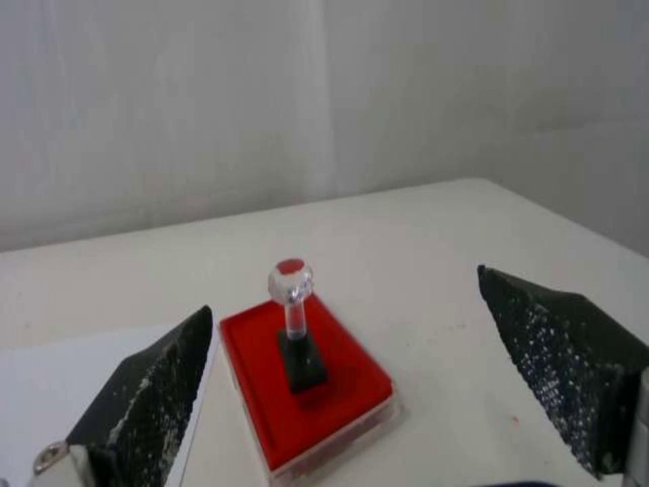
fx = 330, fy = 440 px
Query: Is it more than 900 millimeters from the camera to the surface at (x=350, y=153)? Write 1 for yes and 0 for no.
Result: 0
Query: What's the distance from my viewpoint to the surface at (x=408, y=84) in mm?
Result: About 529 millimeters.
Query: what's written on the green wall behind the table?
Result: the wall isn't green, it's a plain whitish grey with no writing i can see.
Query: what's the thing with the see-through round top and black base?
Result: looks like a hand stamp
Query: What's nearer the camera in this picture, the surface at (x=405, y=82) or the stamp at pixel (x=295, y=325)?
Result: The stamp at pixel (x=295, y=325).
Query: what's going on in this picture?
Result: a gripper with two dark textured fingers is reaching toward a clear-handled stamp sitting on a red pad on a pale table.
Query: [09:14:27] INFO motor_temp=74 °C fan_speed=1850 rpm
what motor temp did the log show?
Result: 74 °C
